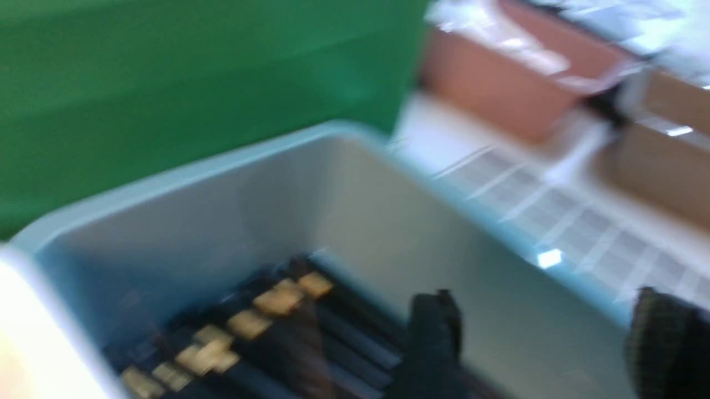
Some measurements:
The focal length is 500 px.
The range from the camera to the surface at (47, 105) is 223 mm.
Between the surface at (498, 215) and the surface at (254, 246), the object deeper in the scene is the surface at (498, 215).
From where the picture was taken, the surface at (656, 109) is about 629 mm away.
distance from the surface at (529, 365) to the surface at (493, 337) is roughly 24 mm
